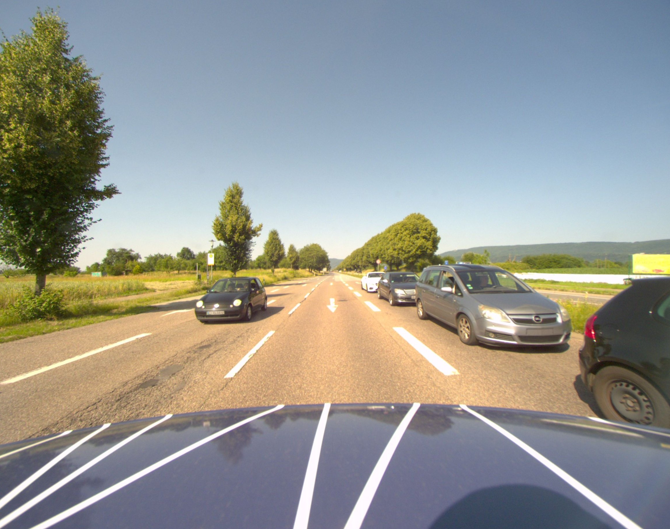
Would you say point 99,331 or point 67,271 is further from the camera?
point 67,271

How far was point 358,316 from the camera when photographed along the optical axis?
9417 mm

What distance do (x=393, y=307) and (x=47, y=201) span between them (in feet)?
42.3

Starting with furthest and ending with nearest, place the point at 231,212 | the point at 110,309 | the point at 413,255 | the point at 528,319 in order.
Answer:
the point at 413,255, the point at 231,212, the point at 110,309, the point at 528,319

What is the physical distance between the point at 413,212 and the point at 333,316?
69195mm

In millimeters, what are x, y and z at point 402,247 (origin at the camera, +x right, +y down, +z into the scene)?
(17167, -4320, 67175)

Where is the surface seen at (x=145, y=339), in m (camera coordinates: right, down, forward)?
(-5.00, 1.99, 6.82)

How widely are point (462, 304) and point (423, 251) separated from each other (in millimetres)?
65341

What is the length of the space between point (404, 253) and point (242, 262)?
46.6m

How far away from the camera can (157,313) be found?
12318 millimetres

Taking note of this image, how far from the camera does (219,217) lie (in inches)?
1103

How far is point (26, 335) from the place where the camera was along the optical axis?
24.5ft

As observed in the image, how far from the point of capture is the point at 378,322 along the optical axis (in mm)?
8124

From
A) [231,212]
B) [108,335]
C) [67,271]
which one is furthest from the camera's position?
[231,212]

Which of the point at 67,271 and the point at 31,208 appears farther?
the point at 67,271

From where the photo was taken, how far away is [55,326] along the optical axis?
8.83m

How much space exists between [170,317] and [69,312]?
393 centimetres

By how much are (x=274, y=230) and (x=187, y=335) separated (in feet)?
145

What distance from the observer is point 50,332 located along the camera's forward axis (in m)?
8.14

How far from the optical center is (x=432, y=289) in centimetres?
725

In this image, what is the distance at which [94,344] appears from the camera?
650 centimetres

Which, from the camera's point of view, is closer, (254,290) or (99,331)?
(99,331)

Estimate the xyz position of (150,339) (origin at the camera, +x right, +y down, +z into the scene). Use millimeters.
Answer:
(-4849, 1989, 6774)
